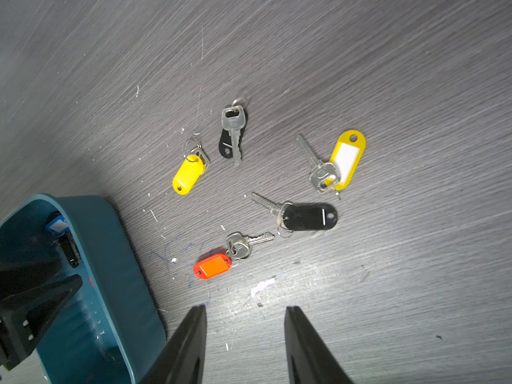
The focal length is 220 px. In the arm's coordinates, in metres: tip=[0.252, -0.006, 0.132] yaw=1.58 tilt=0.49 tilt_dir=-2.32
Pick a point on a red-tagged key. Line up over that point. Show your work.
Red-tagged key: at (212, 266)
Spot straight below the gripper: (299, 232)
Offset right in the picture ≈ -0.095 m
Offset up in the picture ≈ -0.047 m
Picture right, in the arm's axes = (cos(yaw), sin(yaw)) = (cos(1.58), sin(1.58)) = (-0.009, 1.000)
Picture up, in the arm's axes = (-sin(yaw), cos(yaw)) = (-1.000, -0.009)
Move = offset right · picture right + offset up · picture up = -0.095 · (-0.009, 1.000) + (-0.047) · (-1.000, -0.009) = (0.048, -0.095) m
Goal = tip + move = (0.252, -0.006) + (0.048, -0.095) = (0.300, -0.101) m
Length of the move = √(0.048² + (-0.095)²) = 0.106 m
Lined up already (within 0.02 m)? 0.106 ≥ 0.02, so no
